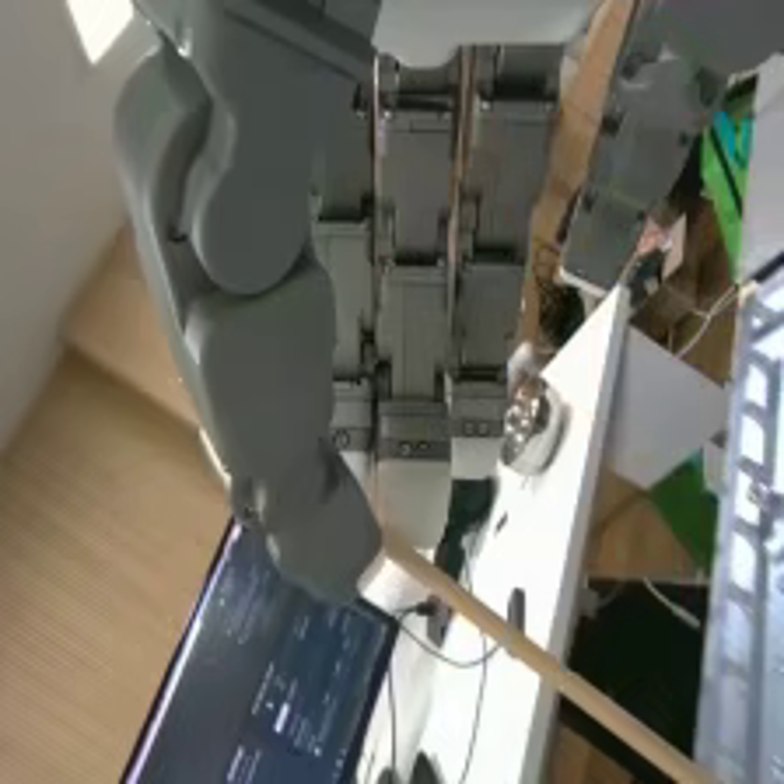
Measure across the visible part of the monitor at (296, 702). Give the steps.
Physical size ≈ 32.3 cm
Endpoints: (177, 652), (364, 731)
Size in the image = √((364 − 177)² + (731 − 652)²) = 203 px
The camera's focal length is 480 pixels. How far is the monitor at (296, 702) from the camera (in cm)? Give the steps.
Depth = focal length × physical size / size in the image = 480 × 32.3 / 203 = 76.4 cm
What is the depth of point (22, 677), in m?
2.118
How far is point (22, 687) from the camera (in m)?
2.109
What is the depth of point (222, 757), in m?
0.746
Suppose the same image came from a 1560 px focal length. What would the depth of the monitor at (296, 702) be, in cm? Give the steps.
Depth = focal length × physical size / size in the image = 1560 × 32.3 / 203 = 248.2 cm
